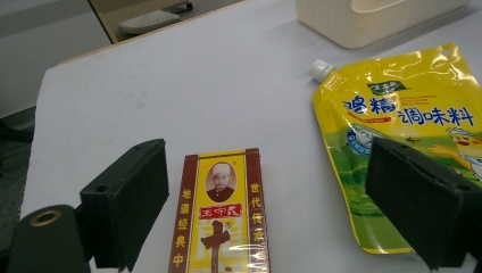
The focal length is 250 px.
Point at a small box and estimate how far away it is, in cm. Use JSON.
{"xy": [219, 238], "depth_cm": 14.7}
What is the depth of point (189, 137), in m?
0.239
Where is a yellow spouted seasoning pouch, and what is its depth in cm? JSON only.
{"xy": [404, 98], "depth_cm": 22.0}
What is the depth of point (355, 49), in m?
0.301
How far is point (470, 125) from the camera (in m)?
0.195
